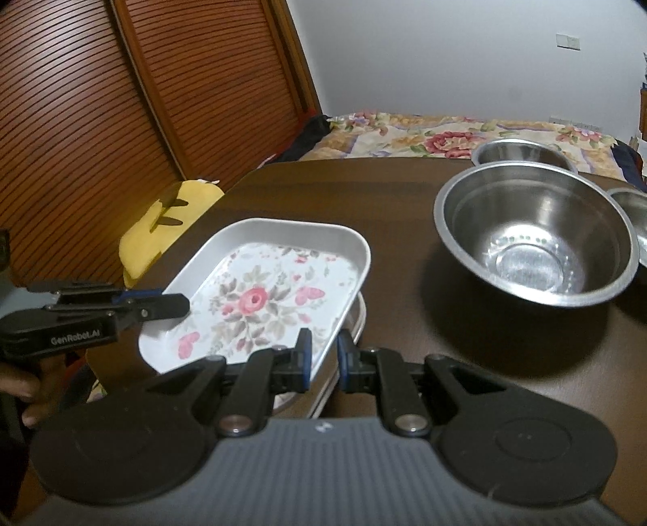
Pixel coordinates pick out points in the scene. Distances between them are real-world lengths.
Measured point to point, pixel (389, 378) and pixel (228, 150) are 1117mm apart.
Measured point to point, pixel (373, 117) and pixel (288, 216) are 1205mm apart.
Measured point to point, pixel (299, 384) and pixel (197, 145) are 1026mm apart.
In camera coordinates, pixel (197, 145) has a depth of 902mm.
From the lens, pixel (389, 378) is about 78mm away.
